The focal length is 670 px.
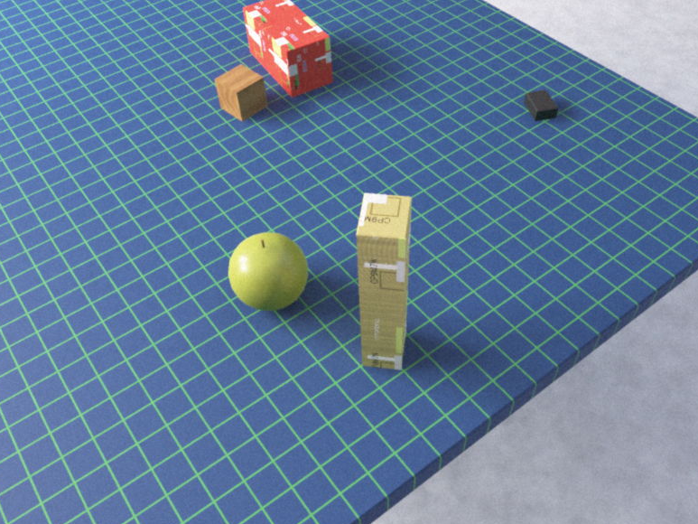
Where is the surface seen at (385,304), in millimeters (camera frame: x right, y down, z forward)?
(30, 35, 554)

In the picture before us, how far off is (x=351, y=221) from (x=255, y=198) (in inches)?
4.71

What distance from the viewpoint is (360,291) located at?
546mm

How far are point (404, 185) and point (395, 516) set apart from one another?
2.335 ft

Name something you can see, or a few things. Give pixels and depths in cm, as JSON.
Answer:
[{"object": "cube", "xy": [241, 92], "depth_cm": 85.5}, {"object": "block", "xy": [541, 105], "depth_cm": 85.2}, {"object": "box", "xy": [289, 45], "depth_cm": 86.7}]

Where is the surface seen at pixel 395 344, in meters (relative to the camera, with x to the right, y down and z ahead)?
(0.041, 0.073, 0.597)

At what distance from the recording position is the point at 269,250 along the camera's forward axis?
0.636 meters

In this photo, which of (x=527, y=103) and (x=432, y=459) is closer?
(x=432, y=459)

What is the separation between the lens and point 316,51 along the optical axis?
0.882 meters

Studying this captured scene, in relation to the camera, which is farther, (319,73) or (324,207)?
(319,73)

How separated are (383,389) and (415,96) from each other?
44.9 centimetres

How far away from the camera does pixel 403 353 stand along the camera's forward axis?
0.638 meters

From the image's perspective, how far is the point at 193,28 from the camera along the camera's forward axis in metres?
1.039

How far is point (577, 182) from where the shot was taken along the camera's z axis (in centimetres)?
78.3

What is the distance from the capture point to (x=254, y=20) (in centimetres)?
91.6

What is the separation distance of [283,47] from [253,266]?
0.365 metres

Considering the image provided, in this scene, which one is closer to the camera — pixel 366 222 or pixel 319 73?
pixel 366 222

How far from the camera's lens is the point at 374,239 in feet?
1.628
